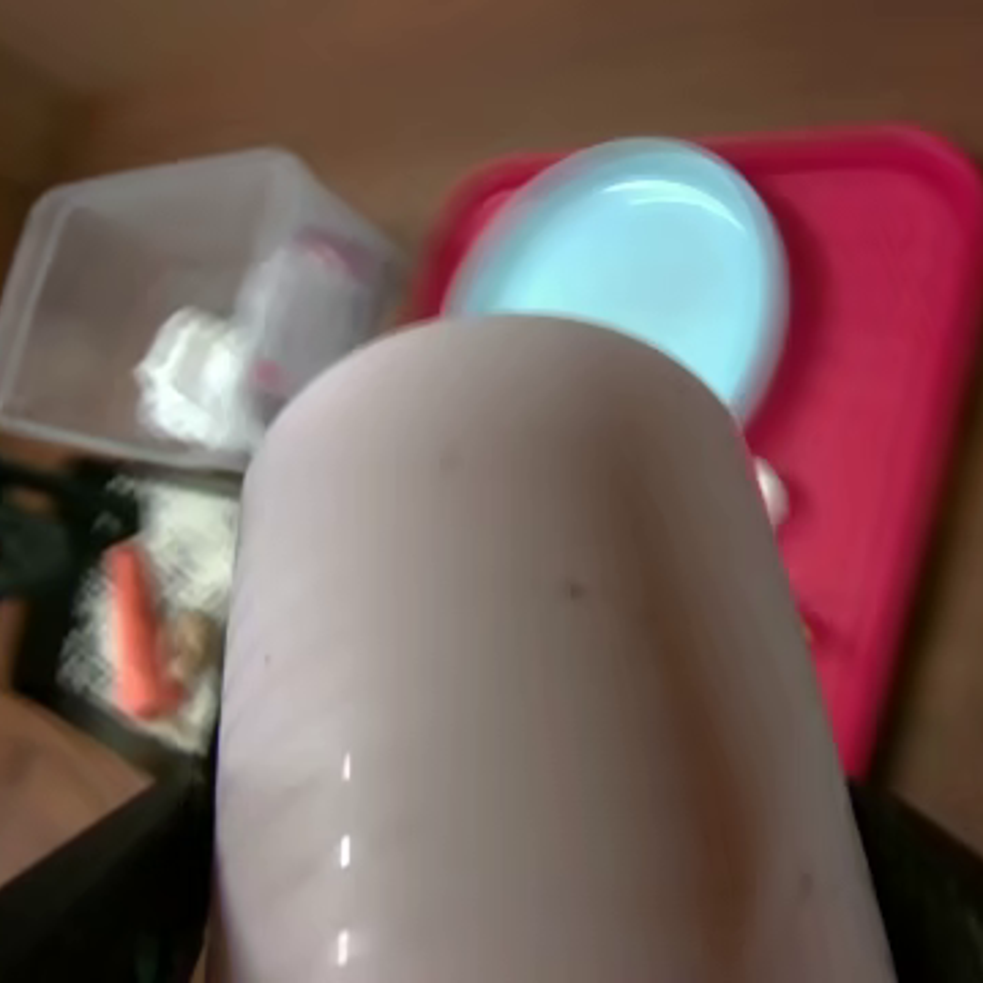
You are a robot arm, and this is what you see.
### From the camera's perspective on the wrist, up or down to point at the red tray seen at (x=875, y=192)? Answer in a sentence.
It's up.

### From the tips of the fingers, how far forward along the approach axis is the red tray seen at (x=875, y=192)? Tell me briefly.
The red tray seen at (x=875, y=192): 32.0 cm.

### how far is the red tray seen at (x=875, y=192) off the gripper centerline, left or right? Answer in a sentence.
My estimate is 14.8 cm to the right.

